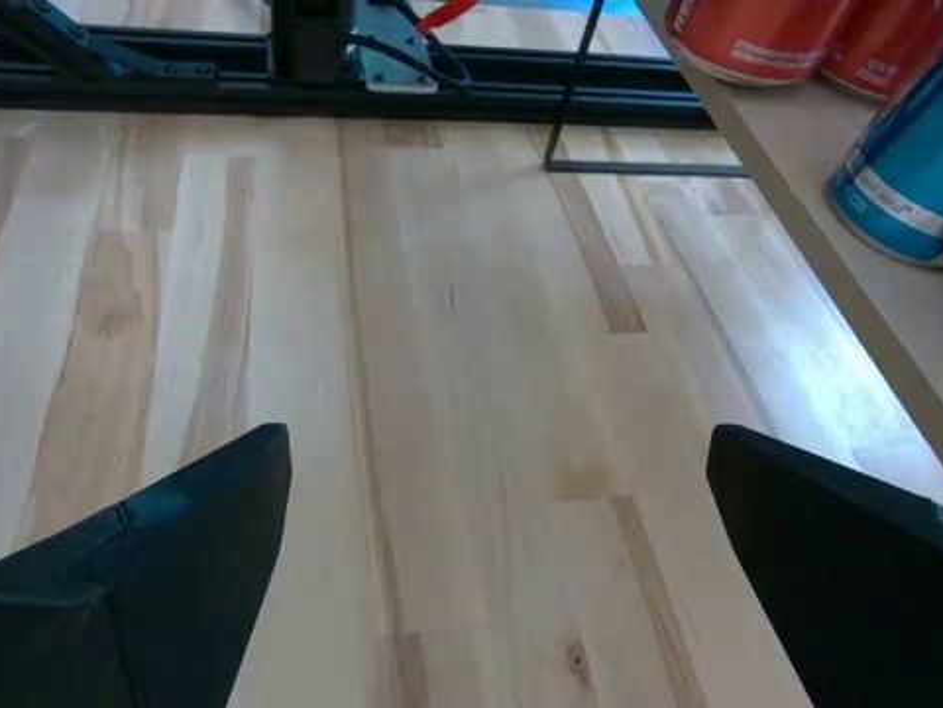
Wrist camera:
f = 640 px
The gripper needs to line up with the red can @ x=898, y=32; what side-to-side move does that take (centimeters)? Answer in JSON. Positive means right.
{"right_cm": 15.9}
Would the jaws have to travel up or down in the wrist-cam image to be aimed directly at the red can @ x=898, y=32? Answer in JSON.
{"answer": "up"}
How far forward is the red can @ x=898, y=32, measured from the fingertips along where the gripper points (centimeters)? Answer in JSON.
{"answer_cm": 17.2}
